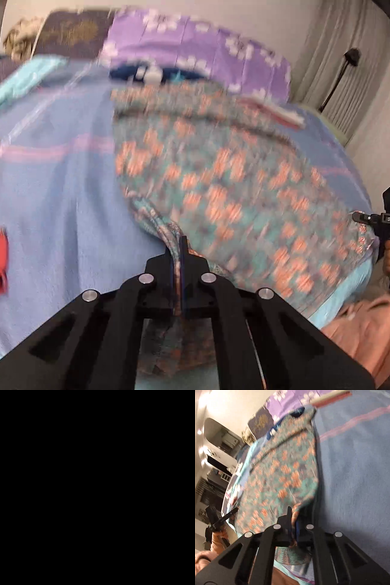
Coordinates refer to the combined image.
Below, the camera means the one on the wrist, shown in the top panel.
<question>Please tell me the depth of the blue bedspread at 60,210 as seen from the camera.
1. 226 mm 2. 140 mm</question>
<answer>2.</answer>
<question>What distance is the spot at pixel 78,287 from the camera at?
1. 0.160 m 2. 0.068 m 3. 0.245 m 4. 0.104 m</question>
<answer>4.</answer>
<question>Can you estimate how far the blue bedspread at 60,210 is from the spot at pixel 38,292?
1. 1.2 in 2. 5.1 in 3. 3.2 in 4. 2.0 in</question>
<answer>3.</answer>
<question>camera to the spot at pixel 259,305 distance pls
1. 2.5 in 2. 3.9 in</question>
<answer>1.</answer>
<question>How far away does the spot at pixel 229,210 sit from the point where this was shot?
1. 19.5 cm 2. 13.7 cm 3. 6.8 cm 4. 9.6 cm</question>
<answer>1.</answer>
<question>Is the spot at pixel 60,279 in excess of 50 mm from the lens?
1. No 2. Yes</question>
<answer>2.</answer>
